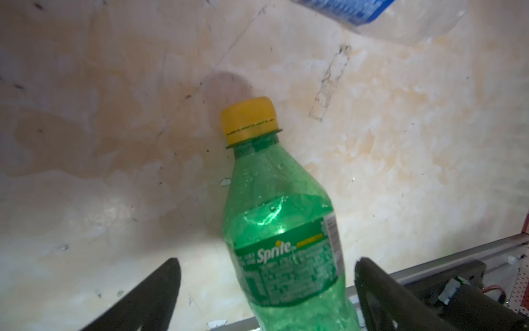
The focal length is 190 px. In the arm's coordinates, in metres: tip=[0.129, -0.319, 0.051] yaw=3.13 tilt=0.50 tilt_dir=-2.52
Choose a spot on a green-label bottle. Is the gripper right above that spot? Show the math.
Green-label bottle: at (280, 230)
Going straight down, the gripper lands at: (267, 269)
Gap right in the image ≈ 0.003 m
Gap up in the image ≈ 0.023 m
Image right, in the arm's axes = (cos(yaw), sin(yaw)) = (cos(3.13), sin(3.13)) = (-1.000, 0.012)
Image up, in the arm's axes = (-sin(yaw), cos(yaw)) = (-0.012, -1.000)
Move = gap right × image right + gap up × image up = 0.003 × (-1.000, 0.012) + 0.023 × (-0.012, -1.000) = (-0.003, -0.023) m
Target = tip + move = (0.129, -0.319) + (-0.003, -0.023) = (0.126, -0.342) m
Length of the move = √((-0.003)² + (-0.023)²) = 0.023 m
Lined up (within 0.02 m)? 0.023 ≥ 0.02, so no
